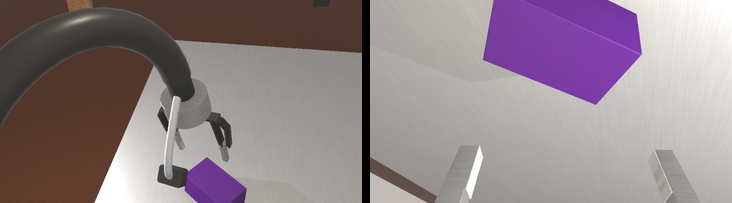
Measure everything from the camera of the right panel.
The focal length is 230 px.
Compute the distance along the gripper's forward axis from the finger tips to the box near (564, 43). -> 102 mm
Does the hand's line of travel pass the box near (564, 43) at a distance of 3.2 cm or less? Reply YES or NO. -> YES
